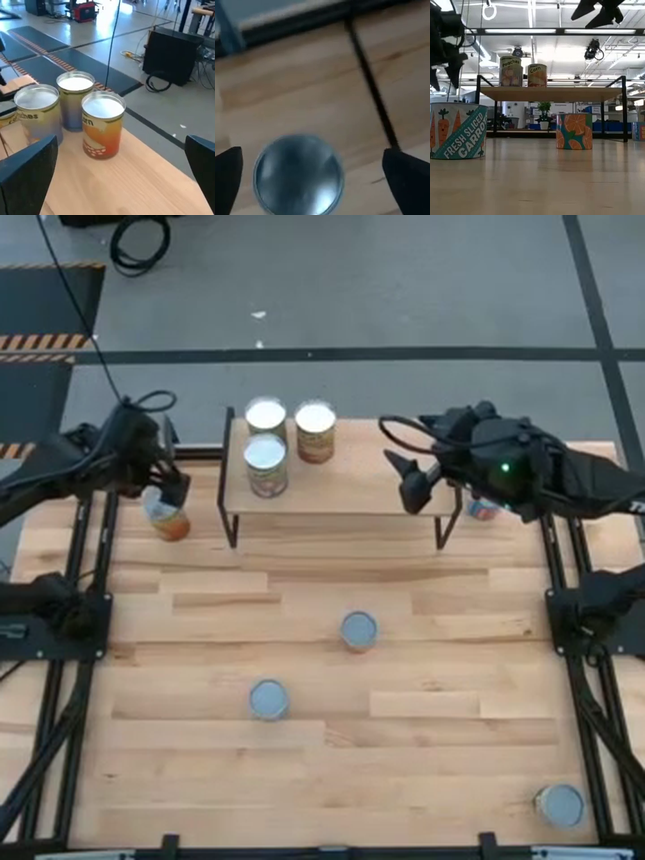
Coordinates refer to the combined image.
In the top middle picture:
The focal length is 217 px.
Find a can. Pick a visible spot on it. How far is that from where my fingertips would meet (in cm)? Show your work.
Where the fingertips would meet: at (317, 160), depth ~ 11.0 cm
Can: at (297, 175), depth ~ 15.8 cm
Forward = object depth - fingertip depth = 15.8 - 11.0 = 4.8 cm
Right of the fingertips ~ -1.0 cm
Down from the fingertips ~ 2.0 cm
Total distance = sqrt(forward**2 + right**2 + down**2) = sqrt(4.8**2 + (-1.0)**2 + 2.0**2) = 5.3 cm
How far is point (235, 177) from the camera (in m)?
0.096
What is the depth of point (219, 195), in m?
0.081
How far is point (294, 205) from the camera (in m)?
0.155
